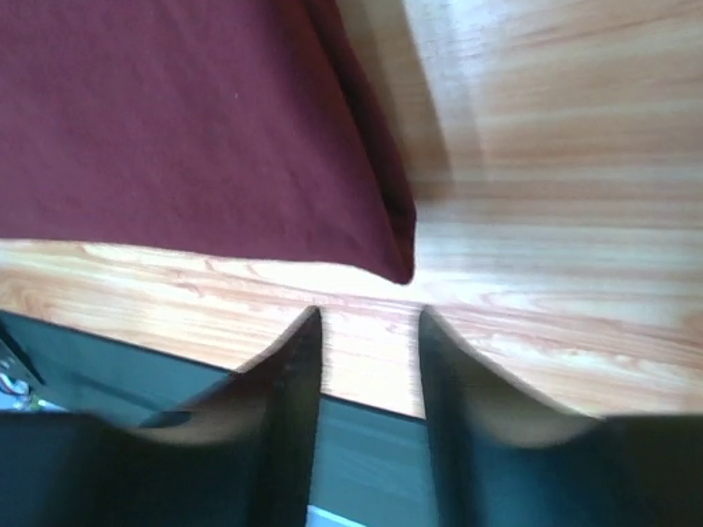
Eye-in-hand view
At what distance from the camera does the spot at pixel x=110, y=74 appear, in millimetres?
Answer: 171
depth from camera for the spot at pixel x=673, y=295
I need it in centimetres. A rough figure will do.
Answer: 13
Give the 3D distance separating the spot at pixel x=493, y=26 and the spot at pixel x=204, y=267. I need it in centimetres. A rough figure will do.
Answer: 16
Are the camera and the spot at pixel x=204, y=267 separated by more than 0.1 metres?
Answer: yes
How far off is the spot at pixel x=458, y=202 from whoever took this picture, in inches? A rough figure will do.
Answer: 6
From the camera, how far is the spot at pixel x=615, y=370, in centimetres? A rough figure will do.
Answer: 16
